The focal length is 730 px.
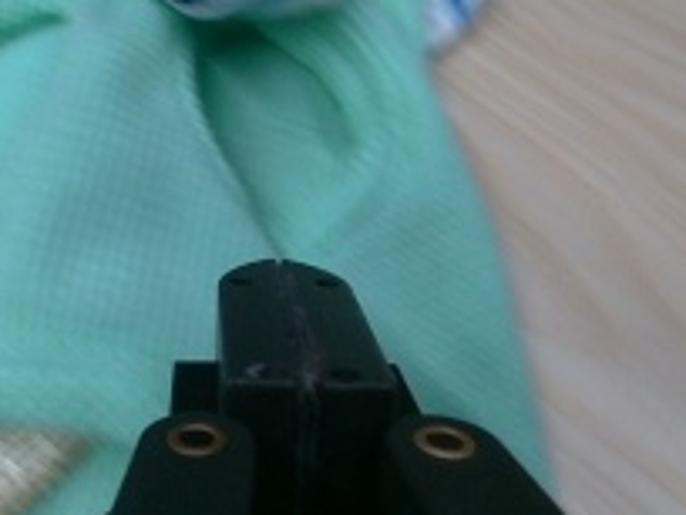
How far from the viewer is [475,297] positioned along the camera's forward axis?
153 millimetres

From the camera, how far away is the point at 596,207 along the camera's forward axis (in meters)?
0.17

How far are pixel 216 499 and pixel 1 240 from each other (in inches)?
3.51

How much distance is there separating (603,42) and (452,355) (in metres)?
0.09

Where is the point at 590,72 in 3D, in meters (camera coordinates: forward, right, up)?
(0.186, 0.056, 0.043)

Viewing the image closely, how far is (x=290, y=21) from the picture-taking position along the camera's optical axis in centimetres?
17.3

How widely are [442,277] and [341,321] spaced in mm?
72

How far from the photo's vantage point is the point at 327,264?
0.491ft

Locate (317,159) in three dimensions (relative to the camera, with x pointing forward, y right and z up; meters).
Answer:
(0.167, -0.006, 0.022)

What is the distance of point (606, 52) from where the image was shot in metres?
0.19

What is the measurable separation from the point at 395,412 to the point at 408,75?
0.11m

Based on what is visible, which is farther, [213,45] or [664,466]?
[213,45]

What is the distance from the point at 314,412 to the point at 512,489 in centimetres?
1.9

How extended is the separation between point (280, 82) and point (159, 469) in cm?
12.6

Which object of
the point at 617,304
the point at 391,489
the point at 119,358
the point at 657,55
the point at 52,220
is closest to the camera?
the point at 391,489

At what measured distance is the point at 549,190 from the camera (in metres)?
0.17

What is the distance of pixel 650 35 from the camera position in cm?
19.3

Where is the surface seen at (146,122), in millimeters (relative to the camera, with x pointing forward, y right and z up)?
(145, -40, 27)

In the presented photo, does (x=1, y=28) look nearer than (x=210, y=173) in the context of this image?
No

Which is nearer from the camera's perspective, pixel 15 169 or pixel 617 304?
pixel 15 169

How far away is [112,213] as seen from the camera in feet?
0.43

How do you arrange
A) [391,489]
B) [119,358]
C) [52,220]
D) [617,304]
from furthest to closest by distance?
1. [617,304]
2. [52,220]
3. [119,358]
4. [391,489]

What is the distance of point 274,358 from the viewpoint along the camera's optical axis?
76 millimetres
